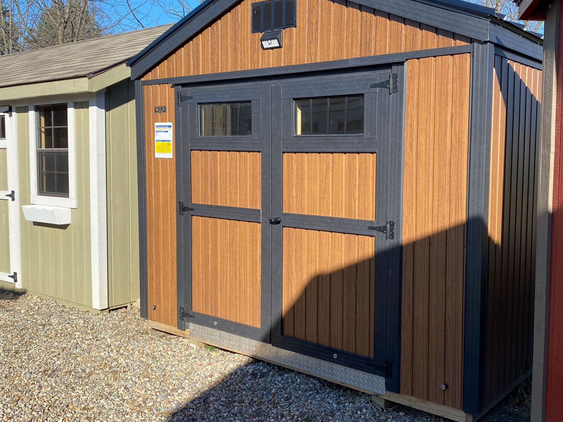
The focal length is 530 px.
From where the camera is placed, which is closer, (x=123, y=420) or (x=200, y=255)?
(x=123, y=420)

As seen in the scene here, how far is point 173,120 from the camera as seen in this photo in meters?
4.91

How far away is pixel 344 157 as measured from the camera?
381cm

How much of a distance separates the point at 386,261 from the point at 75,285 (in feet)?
13.6

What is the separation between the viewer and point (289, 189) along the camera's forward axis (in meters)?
4.14

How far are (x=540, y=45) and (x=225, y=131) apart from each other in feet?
8.41

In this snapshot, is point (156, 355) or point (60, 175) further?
point (60, 175)

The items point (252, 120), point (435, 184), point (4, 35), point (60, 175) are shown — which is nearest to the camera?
point (435, 184)

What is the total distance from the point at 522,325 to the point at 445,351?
89cm

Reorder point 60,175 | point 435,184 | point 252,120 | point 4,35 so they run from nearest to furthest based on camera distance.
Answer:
point 435,184 → point 252,120 → point 60,175 → point 4,35

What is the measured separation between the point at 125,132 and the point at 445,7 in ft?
13.4

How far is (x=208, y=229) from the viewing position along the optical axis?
15.6ft

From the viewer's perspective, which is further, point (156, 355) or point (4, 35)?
point (4, 35)

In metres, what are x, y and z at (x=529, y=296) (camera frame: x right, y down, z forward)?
(1.91, 0.66, 4.00)

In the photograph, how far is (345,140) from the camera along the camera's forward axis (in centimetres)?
377

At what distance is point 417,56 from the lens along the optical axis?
3389 millimetres

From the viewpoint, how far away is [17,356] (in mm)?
4909

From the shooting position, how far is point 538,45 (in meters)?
3.71

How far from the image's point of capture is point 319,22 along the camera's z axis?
3866mm

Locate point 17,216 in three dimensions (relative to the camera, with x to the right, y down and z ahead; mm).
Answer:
(-3305, 69, 6875)

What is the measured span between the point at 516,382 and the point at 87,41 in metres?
7.78

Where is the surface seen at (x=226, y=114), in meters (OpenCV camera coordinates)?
(-0.47, -0.82, 4.54)

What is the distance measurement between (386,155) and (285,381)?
1944mm
